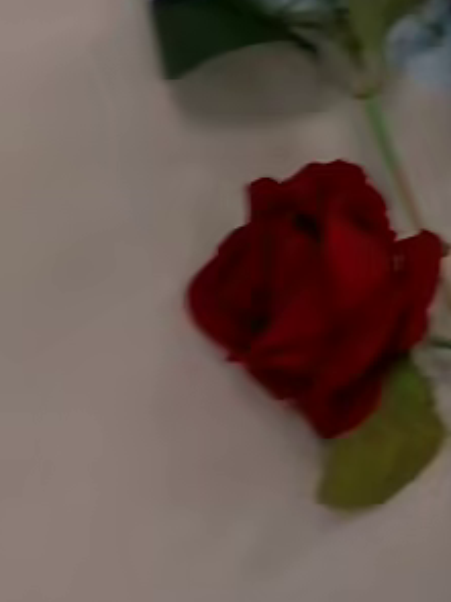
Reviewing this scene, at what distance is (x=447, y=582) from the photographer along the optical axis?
1.027 ft

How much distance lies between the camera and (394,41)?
370 millimetres

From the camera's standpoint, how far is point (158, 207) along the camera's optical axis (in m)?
0.322

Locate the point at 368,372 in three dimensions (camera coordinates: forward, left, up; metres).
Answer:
(0.269, -0.048, -0.024)

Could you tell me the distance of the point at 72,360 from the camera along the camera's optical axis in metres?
0.298

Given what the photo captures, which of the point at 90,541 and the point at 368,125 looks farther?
the point at 368,125

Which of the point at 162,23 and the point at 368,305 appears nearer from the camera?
the point at 368,305

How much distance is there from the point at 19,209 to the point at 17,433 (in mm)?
85

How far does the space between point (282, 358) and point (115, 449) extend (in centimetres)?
7.4

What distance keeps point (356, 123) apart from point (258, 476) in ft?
0.534

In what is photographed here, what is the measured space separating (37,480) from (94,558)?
0.033 meters

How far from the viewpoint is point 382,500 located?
1.021ft

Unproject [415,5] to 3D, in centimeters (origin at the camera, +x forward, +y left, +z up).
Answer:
(33.5, -8.2, 12.8)

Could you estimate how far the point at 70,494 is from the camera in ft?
0.938

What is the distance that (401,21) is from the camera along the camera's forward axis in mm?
364

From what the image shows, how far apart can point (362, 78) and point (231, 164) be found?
0.219ft

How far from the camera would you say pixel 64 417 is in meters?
0.292

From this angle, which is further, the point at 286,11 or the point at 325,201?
the point at 286,11

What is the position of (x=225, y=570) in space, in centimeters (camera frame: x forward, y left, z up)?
(29.3, 0.0, -9.6)

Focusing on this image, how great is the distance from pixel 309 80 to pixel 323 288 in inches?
5.49

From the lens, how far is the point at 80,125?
323 millimetres
